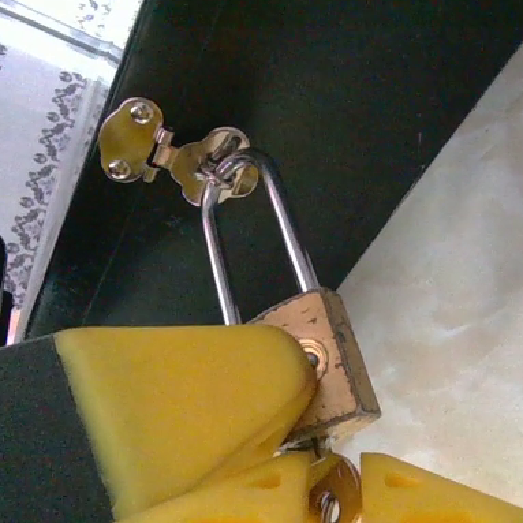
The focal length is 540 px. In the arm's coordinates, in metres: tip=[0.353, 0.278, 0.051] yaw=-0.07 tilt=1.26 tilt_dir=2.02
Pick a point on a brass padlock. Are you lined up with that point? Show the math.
Brass padlock: at (344, 407)
Going straight down, the gripper lands at: (331, 480)
Error right in the image ≈ 0.008 m
Error up in the image ≈ 0.010 m
Image right, in the arm's axes = (cos(yaw), sin(yaw)) = (cos(-0.07), sin(-0.07)) = (0.998, -0.070)
Image up, in the arm's axes = (-sin(yaw), cos(yaw)) = (0.070, 0.998)
Move = error right × image right + error up × image up = 0.008 × (0.998, -0.070) + 0.010 × (0.070, 0.998) = (0.009, 0.009) m
Goal = tip + move = (0.353, 0.278) + (0.009, 0.009) = (0.362, 0.287) m
Length of the move = √(0.009² + 0.009²) = 0.013 m
Lined up (within 0.02 m)? 0.013 < 0.02, so yes
